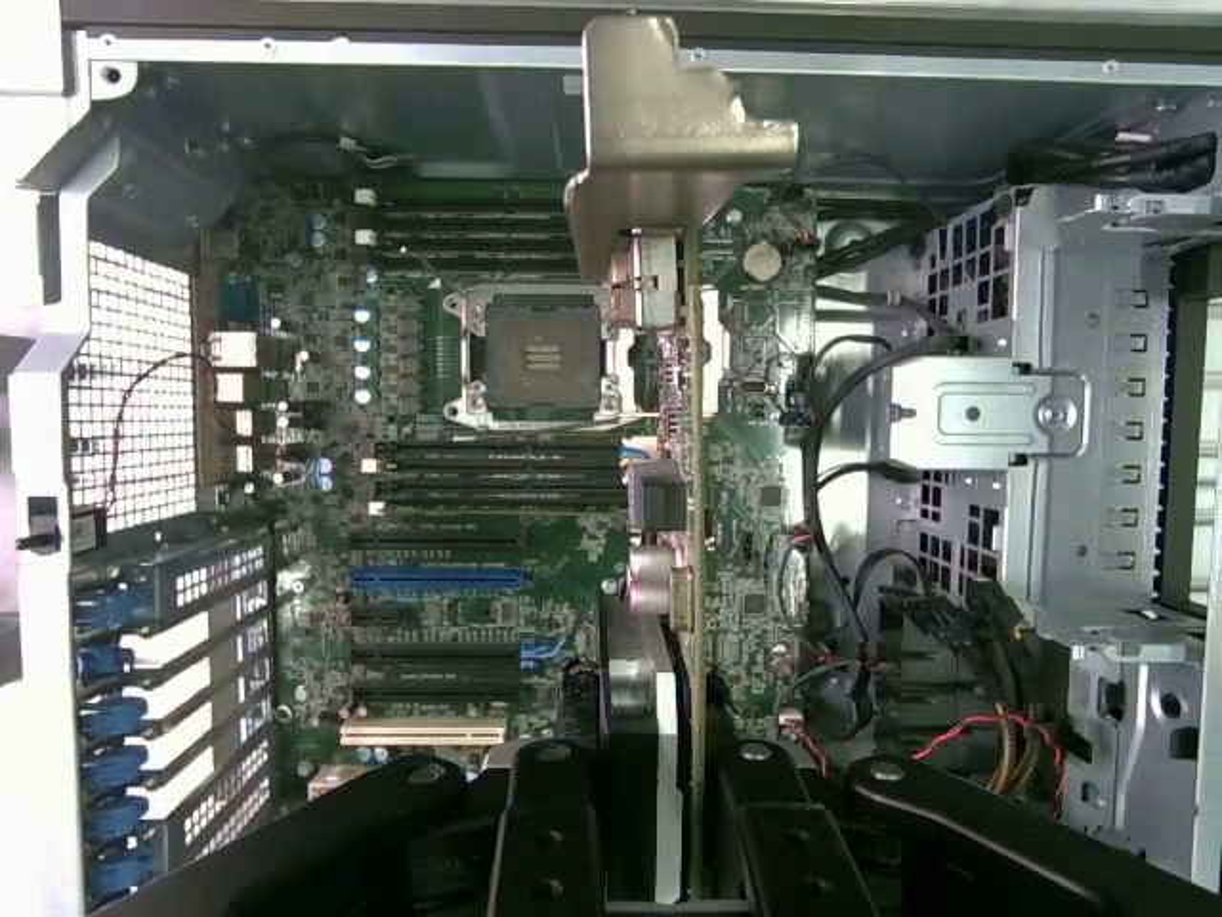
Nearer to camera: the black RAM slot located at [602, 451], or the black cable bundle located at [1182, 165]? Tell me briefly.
The black cable bundle is in front.
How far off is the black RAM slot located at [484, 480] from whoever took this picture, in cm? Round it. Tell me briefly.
It's about 39 cm away.
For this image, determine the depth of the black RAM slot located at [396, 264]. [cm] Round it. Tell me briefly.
About 39 cm from the camera.
